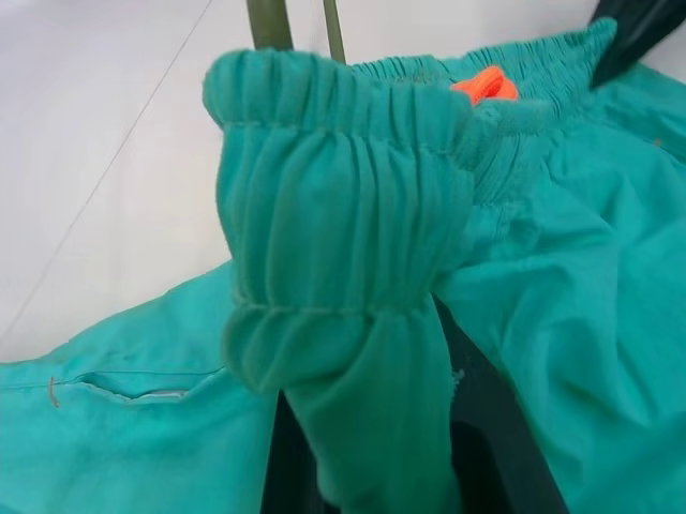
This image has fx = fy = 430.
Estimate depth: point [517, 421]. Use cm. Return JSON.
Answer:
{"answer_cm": 6.0}
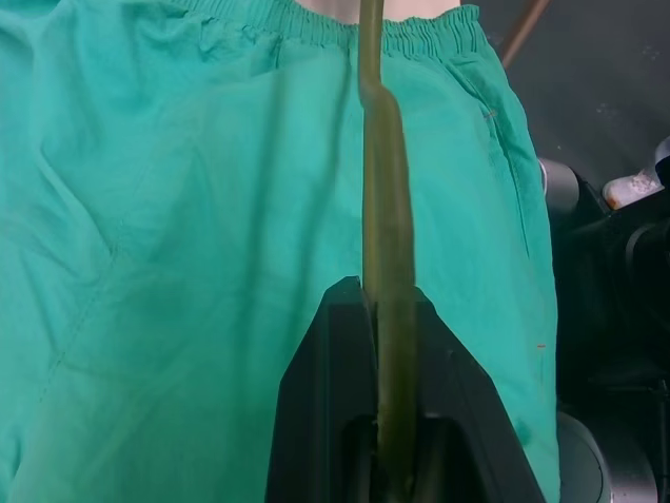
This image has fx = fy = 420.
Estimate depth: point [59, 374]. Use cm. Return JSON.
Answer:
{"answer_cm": 14.0}
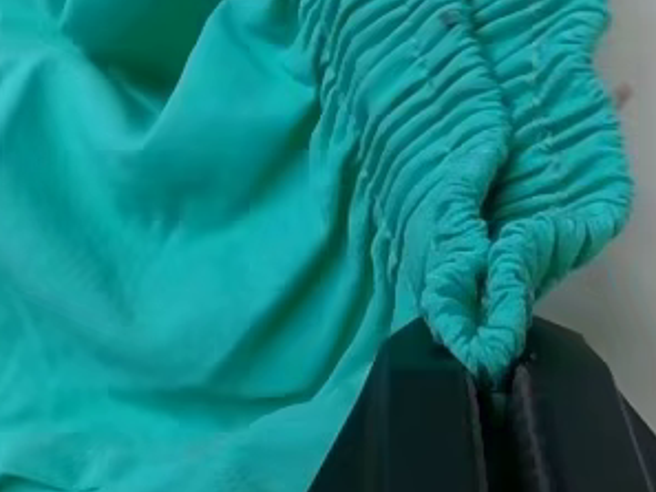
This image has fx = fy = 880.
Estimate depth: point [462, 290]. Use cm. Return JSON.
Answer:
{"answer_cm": 8.2}
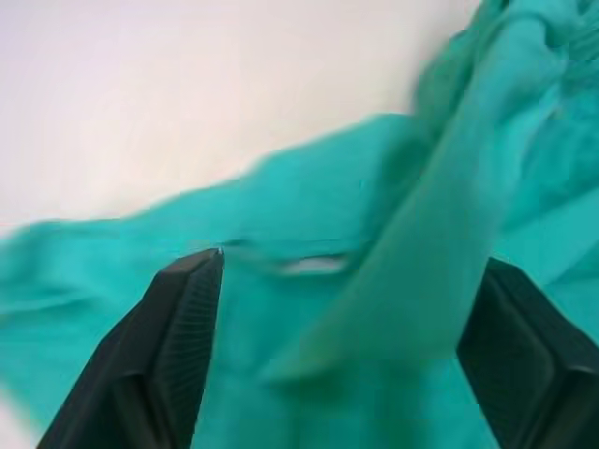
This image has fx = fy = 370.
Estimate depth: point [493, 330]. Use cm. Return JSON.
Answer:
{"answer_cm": 7.4}
